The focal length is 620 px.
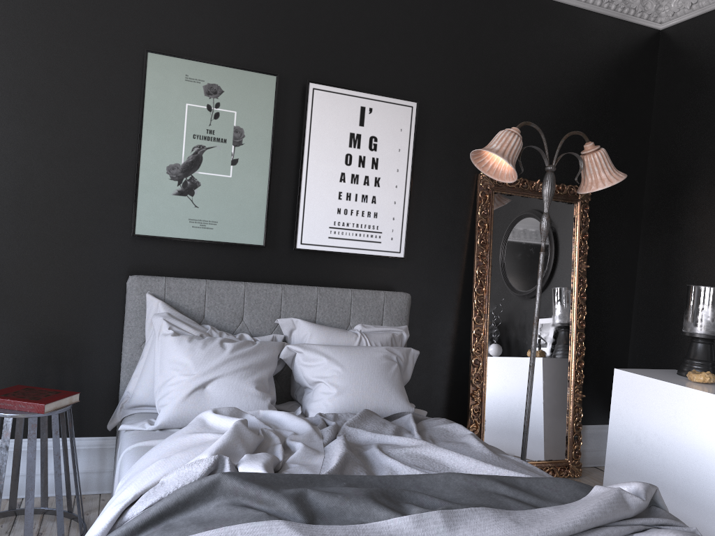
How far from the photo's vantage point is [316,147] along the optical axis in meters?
3.95

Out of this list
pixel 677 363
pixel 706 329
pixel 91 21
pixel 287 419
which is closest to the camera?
pixel 287 419

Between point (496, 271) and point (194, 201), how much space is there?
215 centimetres

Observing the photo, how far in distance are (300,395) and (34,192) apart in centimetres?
188

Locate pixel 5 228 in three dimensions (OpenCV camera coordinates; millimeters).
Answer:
(-1936, -285, 3403)

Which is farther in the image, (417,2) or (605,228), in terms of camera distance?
(605,228)

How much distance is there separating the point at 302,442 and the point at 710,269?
337cm

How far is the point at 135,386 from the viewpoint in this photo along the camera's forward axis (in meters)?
3.38

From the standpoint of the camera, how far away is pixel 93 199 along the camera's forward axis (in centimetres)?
355

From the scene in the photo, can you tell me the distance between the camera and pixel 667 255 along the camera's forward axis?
4.75 m

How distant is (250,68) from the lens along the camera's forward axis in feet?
12.5

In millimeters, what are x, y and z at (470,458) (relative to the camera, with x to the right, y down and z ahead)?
(460, 724, 2509)

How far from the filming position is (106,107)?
3547 millimetres

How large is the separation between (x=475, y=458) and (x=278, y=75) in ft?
8.45

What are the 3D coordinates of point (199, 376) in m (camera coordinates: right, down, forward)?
(-0.79, 0.48, 3.10)

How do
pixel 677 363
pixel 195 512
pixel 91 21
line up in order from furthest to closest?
pixel 677 363 → pixel 91 21 → pixel 195 512

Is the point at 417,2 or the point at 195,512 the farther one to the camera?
the point at 417,2

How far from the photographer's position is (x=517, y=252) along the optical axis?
14.8 feet

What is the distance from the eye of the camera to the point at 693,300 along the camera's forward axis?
4.17 metres

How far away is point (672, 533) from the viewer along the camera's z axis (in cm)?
192

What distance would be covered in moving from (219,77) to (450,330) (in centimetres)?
229

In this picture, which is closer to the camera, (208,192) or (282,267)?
(208,192)

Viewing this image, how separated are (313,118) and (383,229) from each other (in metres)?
0.85
